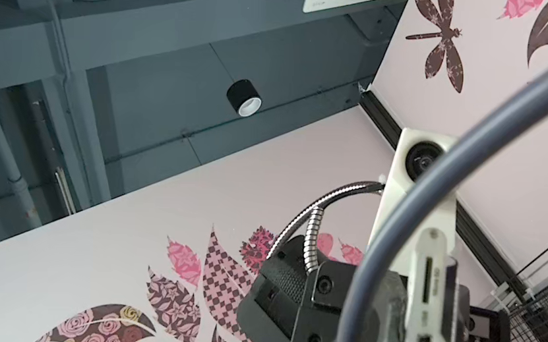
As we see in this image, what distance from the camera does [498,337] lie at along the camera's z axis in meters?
0.208

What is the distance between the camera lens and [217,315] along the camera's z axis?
2.458 feet

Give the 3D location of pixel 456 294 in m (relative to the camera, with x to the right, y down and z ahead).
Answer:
(0.051, 0.032, 0.121)

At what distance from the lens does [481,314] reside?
21.1cm

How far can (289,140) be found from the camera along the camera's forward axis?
953 millimetres

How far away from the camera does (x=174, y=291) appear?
760 mm

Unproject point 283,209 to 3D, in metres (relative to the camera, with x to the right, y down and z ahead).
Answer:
(0.025, 0.064, 0.861)

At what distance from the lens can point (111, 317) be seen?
2.396 feet

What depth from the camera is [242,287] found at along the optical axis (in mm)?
776

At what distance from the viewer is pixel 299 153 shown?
3.067ft

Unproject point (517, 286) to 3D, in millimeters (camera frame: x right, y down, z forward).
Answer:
(457, 201, 784)

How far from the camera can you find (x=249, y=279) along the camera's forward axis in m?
0.784

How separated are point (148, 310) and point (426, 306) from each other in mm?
681

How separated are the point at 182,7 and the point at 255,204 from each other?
184.5 centimetres
